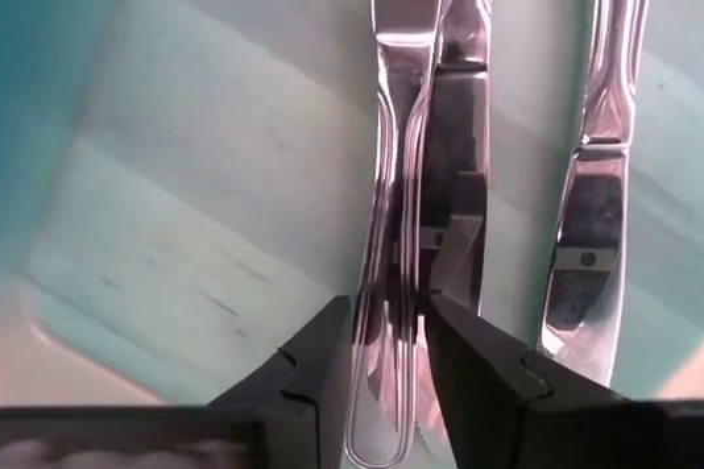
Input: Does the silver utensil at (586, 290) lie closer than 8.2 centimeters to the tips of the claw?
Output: Yes.
